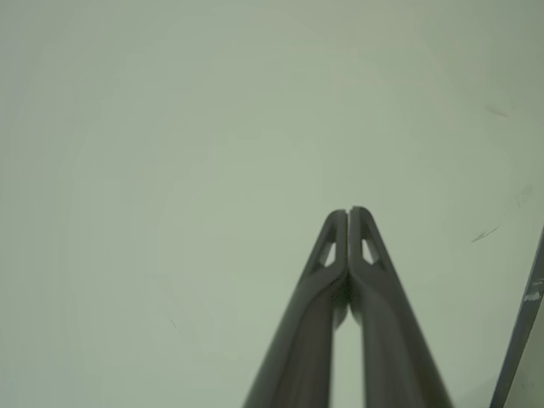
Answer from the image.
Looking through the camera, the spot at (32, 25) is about 47.6 centimeters away.
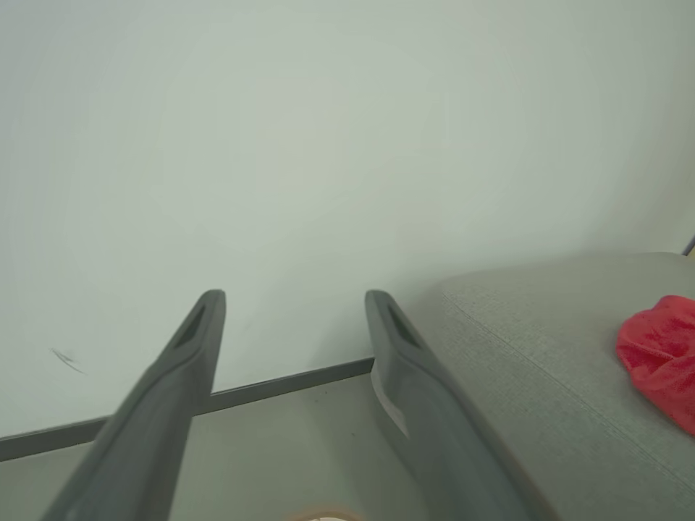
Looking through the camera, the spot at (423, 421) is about 7.3 centimeters away.
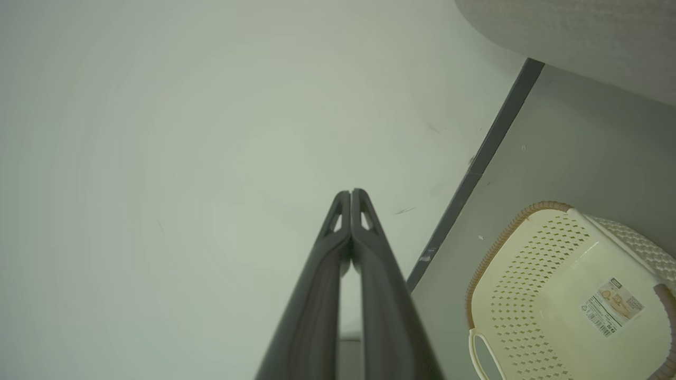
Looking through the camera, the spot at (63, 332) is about 90.4 centimeters away.
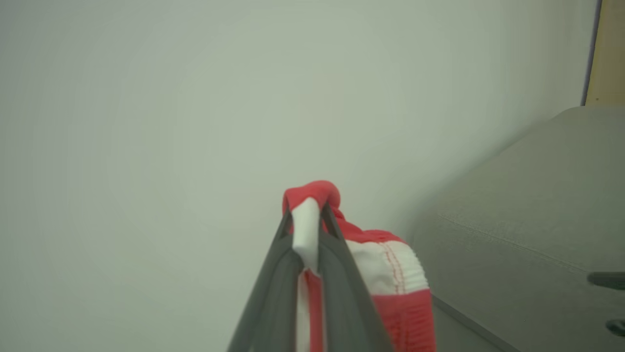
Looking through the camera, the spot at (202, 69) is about 36.6 centimeters away.
